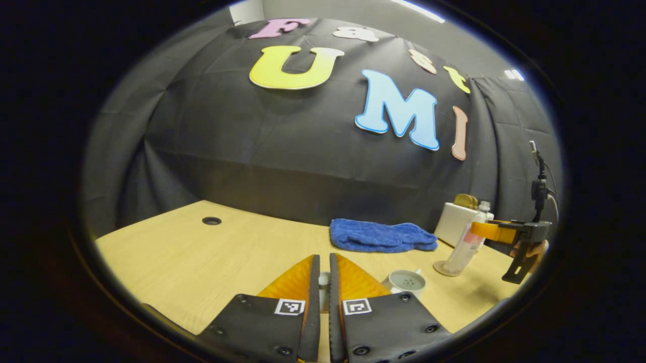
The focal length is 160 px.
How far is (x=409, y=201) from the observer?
0.580 meters

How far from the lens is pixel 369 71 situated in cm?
50.6

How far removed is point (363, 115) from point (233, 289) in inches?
25.73

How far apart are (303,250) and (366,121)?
1.688 feet

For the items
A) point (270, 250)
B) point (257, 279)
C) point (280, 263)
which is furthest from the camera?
point (270, 250)

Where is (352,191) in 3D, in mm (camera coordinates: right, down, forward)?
(102, 23, 555)

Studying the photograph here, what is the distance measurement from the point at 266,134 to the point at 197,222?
38.9cm

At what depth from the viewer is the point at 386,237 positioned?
0.445m

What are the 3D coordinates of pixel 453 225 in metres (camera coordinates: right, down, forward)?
(0.520, 0.182, 0.466)

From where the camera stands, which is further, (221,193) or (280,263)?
(221,193)

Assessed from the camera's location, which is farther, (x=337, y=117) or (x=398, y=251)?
(x=337, y=117)

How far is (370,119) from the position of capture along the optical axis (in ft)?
1.726

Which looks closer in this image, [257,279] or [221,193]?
[257,279]

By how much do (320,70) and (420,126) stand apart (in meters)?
0.479

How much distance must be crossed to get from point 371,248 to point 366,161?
1.085 feet

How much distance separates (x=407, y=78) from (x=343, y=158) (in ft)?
1.875

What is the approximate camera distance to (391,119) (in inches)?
20.87

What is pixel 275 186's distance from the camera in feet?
1.749

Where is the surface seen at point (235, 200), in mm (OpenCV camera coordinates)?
(-321, 63, 533)

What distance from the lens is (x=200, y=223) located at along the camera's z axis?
0.344 metres

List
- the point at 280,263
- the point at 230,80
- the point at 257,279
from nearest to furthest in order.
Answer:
1. the point at 257,279
2. the point at 280,263
3. the point at 230,80

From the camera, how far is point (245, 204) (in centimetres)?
53.8

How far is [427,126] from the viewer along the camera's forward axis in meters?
0.539
